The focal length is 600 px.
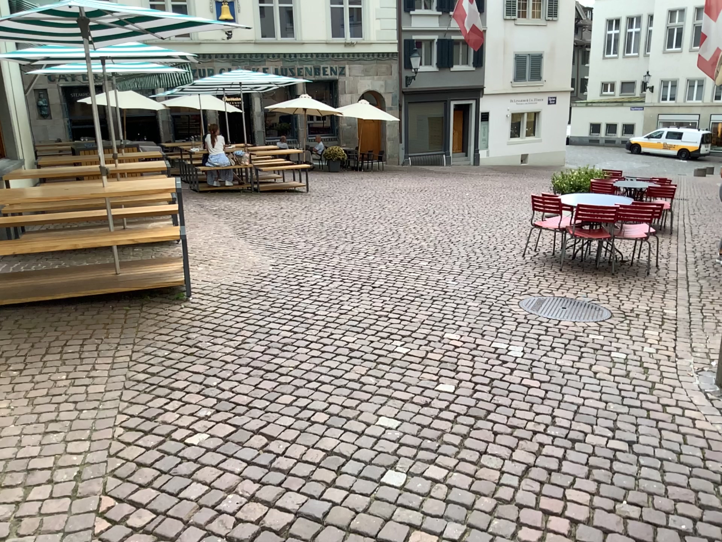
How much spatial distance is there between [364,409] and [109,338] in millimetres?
1960

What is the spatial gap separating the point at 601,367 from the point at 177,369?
2608mm

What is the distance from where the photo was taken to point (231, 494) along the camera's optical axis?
2.37 m

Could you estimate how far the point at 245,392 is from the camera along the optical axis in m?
3.25

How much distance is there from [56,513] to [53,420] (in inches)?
31.6

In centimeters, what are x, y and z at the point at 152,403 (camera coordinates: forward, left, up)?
(311, 105, -69)

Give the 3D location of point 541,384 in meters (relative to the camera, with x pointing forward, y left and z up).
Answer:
(3.47, -1.08, -0.65)

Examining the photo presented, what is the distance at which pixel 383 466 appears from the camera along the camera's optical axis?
2.57 m

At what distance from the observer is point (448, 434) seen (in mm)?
2844

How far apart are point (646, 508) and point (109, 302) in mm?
4014

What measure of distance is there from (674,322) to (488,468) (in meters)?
2.90

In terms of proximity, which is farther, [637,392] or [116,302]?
[116,302]

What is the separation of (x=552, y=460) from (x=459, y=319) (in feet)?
6.51

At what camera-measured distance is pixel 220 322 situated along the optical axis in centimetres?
433

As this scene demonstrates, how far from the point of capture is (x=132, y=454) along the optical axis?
265cm

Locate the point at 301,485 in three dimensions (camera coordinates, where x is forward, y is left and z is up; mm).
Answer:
(2428, 216, -869)

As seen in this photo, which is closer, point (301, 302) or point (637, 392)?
point (637, 392)

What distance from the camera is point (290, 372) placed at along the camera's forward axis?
3.51 metres

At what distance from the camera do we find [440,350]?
12.9 feet

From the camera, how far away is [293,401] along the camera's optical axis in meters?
3.16
